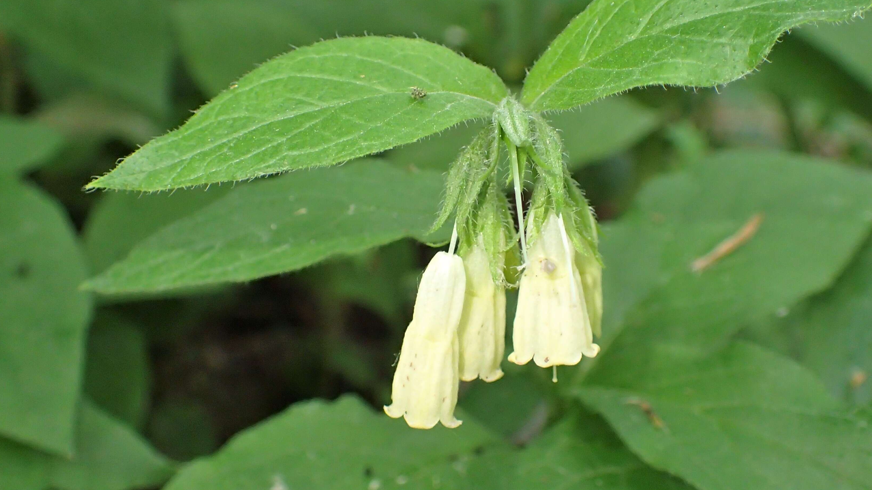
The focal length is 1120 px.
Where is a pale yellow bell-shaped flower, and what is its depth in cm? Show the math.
Pixel: (432, 348)
Edge pixels: (419, 427), (446, 254)
Apparent size = sqrt((446 - 419)**2 + (427 - 254)**2) = 175 px
True size ~ 2.1 cm
Distance from the camera = focal length * true size / apparent size = 1120 * 2.1 / 175 = 13.4 cm
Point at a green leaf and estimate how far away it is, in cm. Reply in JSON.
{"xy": [693, 25], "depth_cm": 12.9}
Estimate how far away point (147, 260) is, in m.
0.150
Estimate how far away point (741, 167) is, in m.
0.216
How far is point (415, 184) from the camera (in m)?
0.162
